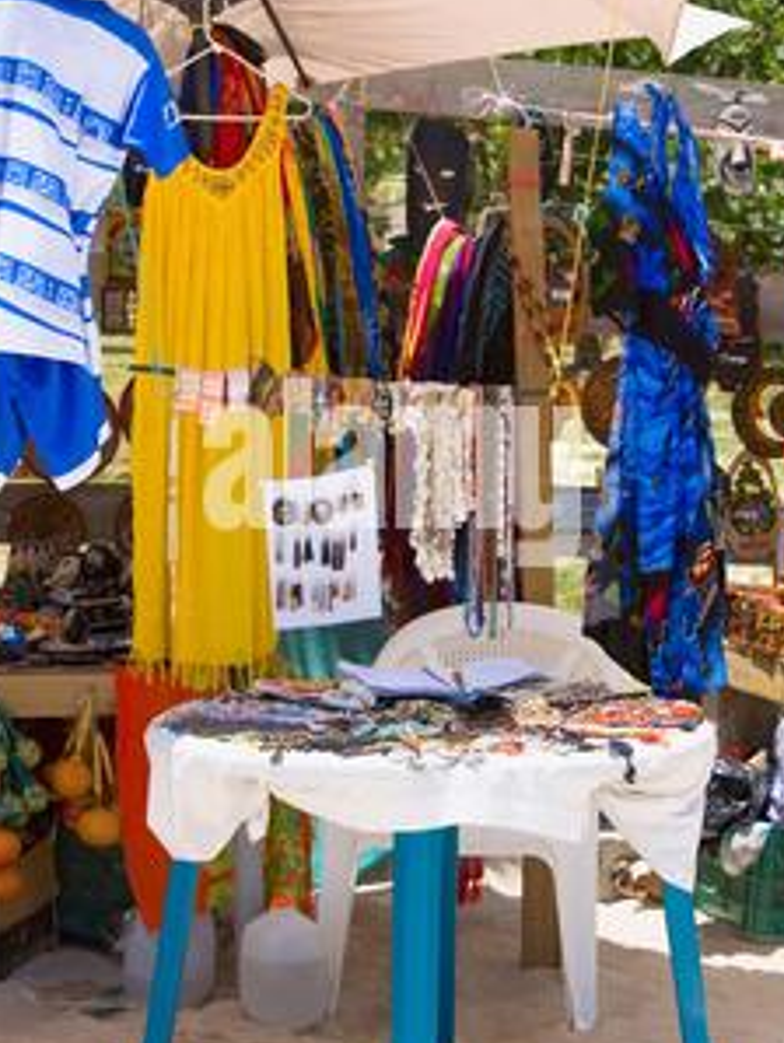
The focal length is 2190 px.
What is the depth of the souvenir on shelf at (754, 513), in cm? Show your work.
Endpoints: (749, 452), (746, 563)
True size ≈ 29.2 cm
Size in the image = sqrt((749 - 746)^2 + (563 - 452)^2) = 111 px
Depth = focal length * true size / size in the image = 2190 * 29.2 / 111 = 576.1 cm
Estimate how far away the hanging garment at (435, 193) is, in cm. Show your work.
Endpoints: (418, 118), (418, 252)
True size ≈ 32.0 cm
Size in the image = 252 - 118 = 134 px
Depth = focal length * true size / size in the image = 2190 * 32.0 / 134 = 523.0 cm
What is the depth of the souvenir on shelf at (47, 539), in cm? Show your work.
Endpoints: (45, 487), (45, 579)
True size ≈ 21.8 cm
Size in the image = 579 - 487 = 92 px
Depth = focal length * true size / size in the image = 2190 * 21.8 / 92 = 518.9 cm
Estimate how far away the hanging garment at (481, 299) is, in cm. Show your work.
Endpoints: (486, 215), (485, 387)
True size ≈ 36.7 cm
Size in the image = sqrt((486 - 485)^2 + (387 - 215)^2) = 172 px
Depth = focal length * true size / size in the image = 2190 * 36.7 / 172 = 467.3 cm
